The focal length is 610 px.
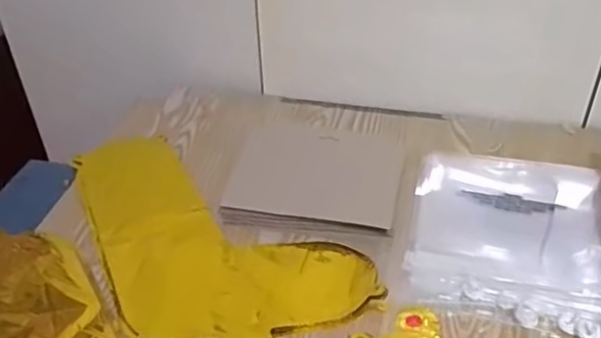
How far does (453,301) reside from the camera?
587 millimetres

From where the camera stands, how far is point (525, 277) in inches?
23.80

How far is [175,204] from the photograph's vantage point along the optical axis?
712mm

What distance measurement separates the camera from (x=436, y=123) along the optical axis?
2.796 feet

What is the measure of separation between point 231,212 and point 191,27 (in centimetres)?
88.7

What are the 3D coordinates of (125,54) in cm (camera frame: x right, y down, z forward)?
(-39.1, -25.4, 136.1)

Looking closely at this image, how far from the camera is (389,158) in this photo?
69.5 cm

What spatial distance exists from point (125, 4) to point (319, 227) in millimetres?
872

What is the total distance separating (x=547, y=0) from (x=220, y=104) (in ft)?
1.527

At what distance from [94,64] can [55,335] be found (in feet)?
2.826

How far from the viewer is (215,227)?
0.680 meters

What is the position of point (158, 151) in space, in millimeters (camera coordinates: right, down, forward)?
(-187, -23, 796)

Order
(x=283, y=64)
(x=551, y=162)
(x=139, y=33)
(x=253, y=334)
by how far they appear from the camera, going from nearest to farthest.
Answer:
(x=253, y=334) → (x=551, y=162) → (x=283, y=64) → (x=139, y=33)

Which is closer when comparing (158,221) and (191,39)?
(158,221)

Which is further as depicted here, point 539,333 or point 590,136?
point 590,136

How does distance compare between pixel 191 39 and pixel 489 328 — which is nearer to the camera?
pixel 489 328

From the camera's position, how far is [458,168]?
2.441 feet

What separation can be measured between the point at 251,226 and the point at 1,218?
12.21 inches

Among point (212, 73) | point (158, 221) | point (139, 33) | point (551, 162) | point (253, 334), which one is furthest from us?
point (212, 73)

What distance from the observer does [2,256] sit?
0.647 metres

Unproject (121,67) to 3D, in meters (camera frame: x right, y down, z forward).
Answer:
(-0.399, -0.226, 1.358)

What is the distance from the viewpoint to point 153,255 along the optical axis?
0.648 m

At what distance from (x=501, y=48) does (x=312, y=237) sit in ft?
1.347
